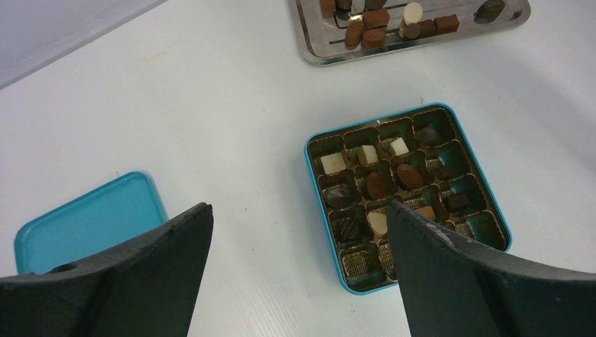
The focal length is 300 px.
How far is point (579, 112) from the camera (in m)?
0.402
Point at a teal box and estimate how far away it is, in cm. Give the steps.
Location: (450, 179)
Edges: (322, 219), (481, 170)
Span in the image = √((481 - 322)² + (219 - 170)²) = 166 px
Physical span ≈ 18.3 cm
Depth = focal length × physical span / span in the image = 300 × 18.3 / 166 = 33.1 cm
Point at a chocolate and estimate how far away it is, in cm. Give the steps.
Location: (408, 175)
Edges: (403, 163), (415, 188)
Span in the image = √((415 - 403)² + (188 - 163)²) = 28 px
Physical span ≈ 3.3 cm
Depth = focal length × physical span / span in the image = 300 × 3.3 / 28 = 35.4 cm
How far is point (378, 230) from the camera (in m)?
0.342
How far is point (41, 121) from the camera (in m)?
0.450
